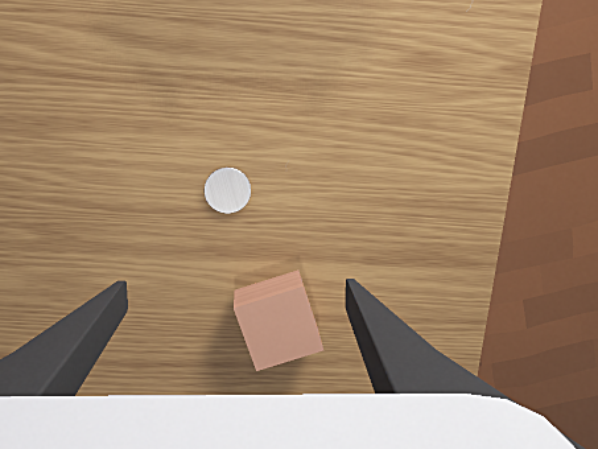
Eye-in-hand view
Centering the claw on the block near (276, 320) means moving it 1 centimetre to the right and 6 centimetres down.
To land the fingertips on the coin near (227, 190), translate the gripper 1 centimetre to the left, 1 centimetre up and 11 centimetres forward.
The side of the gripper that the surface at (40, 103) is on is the left.
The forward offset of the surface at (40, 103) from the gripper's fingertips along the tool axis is 11 centimetres.
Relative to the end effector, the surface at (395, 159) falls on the right.
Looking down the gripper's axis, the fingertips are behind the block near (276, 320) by 9 centimetres.
